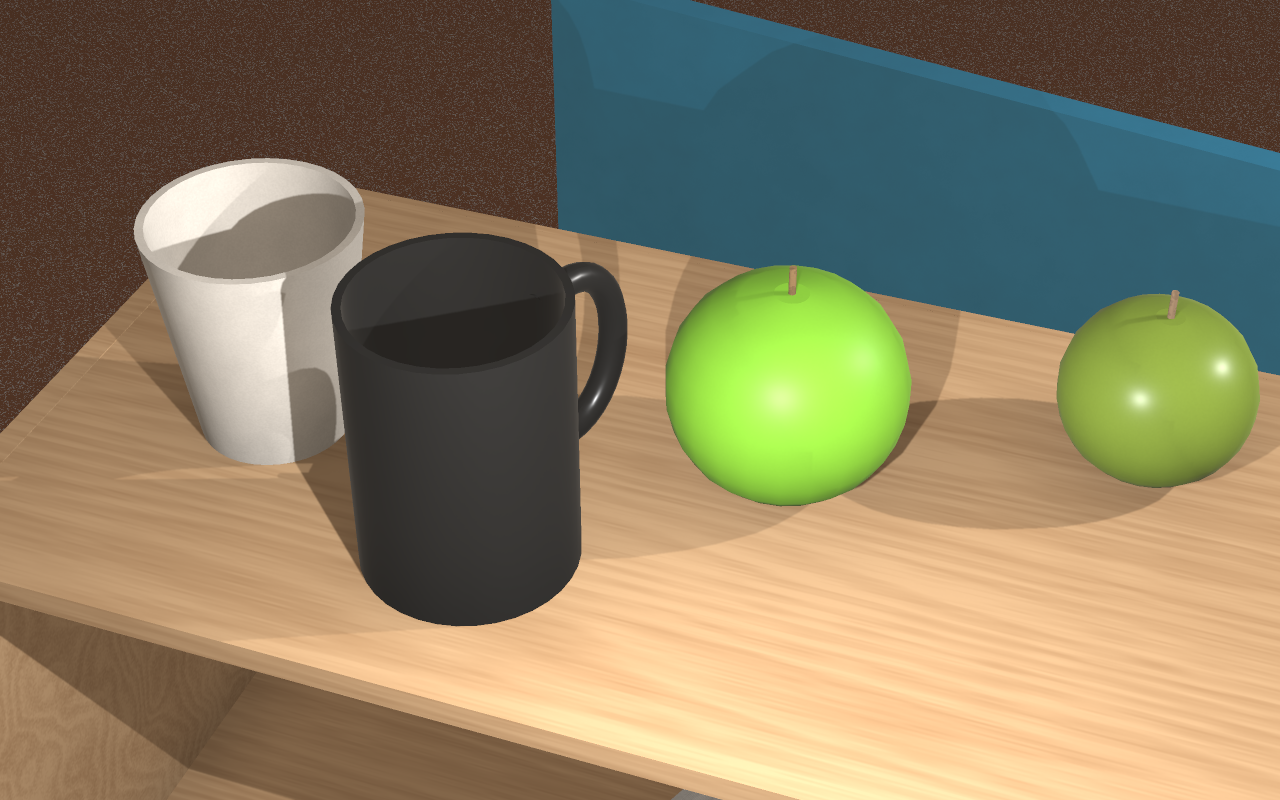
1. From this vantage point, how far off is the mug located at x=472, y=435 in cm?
About 64 cm.
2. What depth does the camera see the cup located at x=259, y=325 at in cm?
About 70 cm.
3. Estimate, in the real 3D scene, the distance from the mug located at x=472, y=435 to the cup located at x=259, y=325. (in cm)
About 10 cm.
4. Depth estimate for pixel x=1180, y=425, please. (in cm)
About 70 cm.
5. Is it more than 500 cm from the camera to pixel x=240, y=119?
No.
